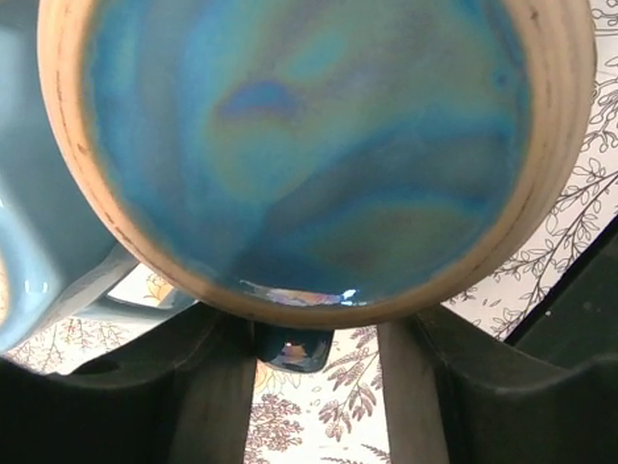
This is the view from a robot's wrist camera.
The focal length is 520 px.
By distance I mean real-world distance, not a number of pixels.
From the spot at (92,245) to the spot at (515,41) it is 9 cm.
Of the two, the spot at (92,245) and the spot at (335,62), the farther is the spot at (92,245).
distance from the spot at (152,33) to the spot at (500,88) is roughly 5 cm
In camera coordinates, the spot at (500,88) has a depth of 7 cm.
